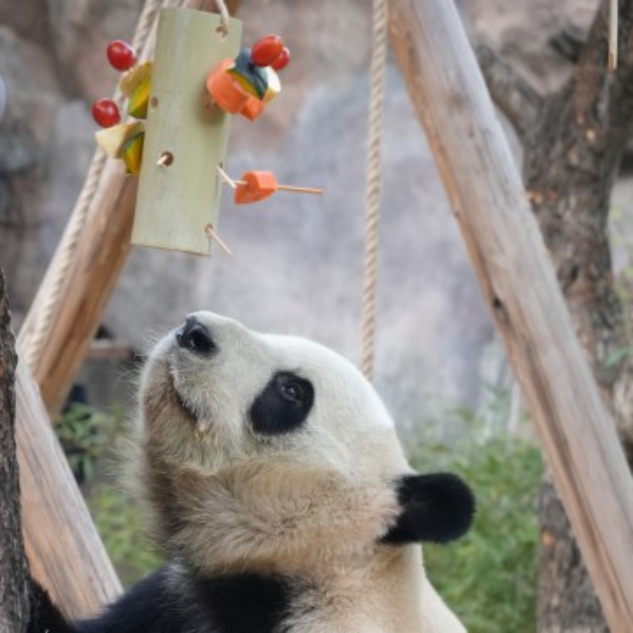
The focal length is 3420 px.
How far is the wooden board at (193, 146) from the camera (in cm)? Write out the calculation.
Edge pixels: (201, 10), (171, 251)
Real size ≈ 34.5 cm
Size in pixels = √((201 - 171)² + (251 - 10)²) = 243 px
Depth = focal length × real size / size in pixels = 3420 × 34.5 / 243 = 485.6 cm
